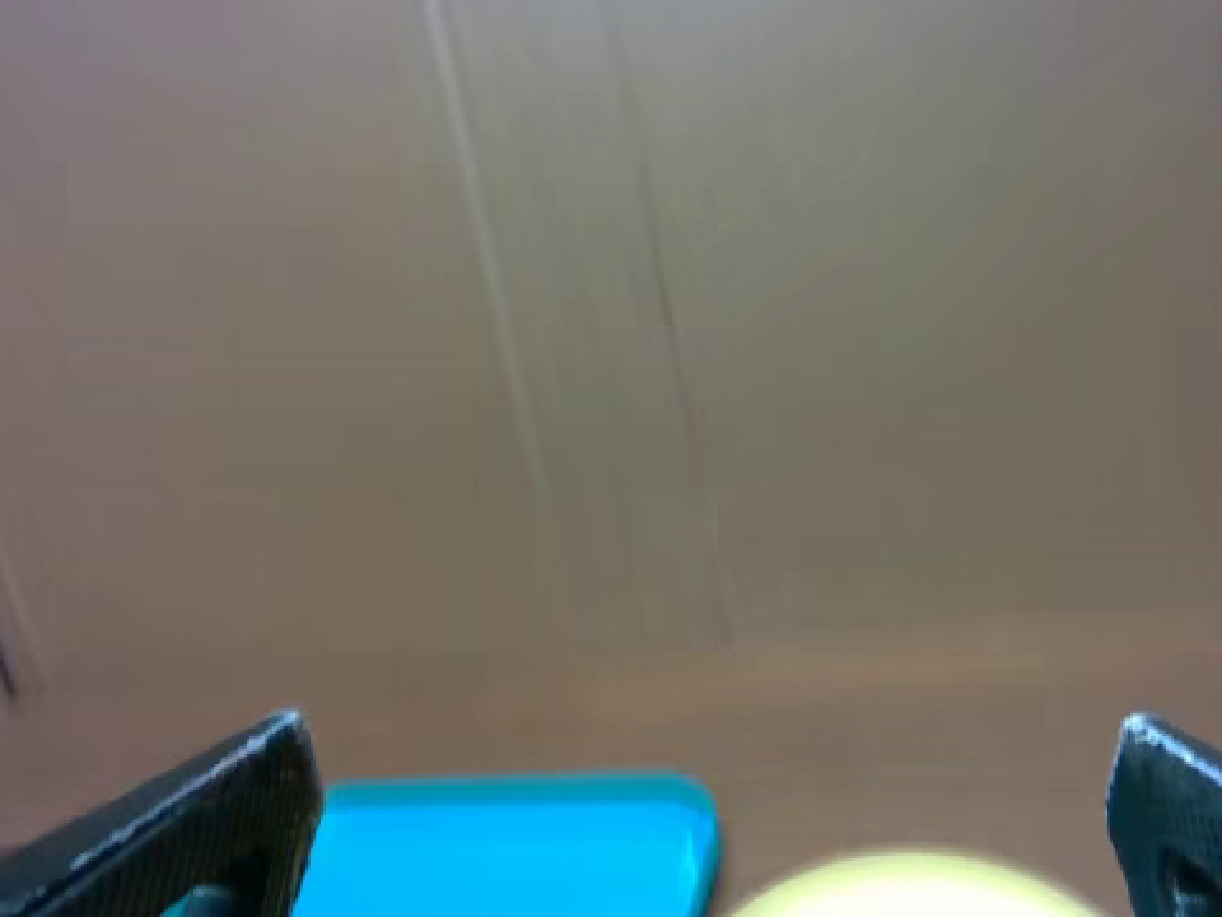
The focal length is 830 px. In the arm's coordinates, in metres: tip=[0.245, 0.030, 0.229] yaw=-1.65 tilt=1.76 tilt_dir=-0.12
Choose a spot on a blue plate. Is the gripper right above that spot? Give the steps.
Blue plate: pixel (505, 844)
Where the gripper would land: below the image
Error right in the image ≈ -0.173 m
Error up in the image ≈ 0.326 m
Image right, in the arm's axes = (cos(yaw), sin(yaw)) = (cos(-1.65), sin(-1.65)) = (-0.079, -0.997)
Image up, in the arm's axes = (-sin(yaw), cos(yaw)) = (0.997, -0.079)
Move = error right · image right + error up · image up = -0.173 · (-0.079, -0.997) + 0.326 · (0.997, -0.079) = (0.339, 0.147) m
Target = tip + move = (0.245, 0.030) + (0.339, 0.147) = (0.584, 0.177) m
Length of the move = √(0.339² + 0.147²) = 0.369 m
Lined up (within 0.02 m)? 0.369 ≥ 0.02, so no
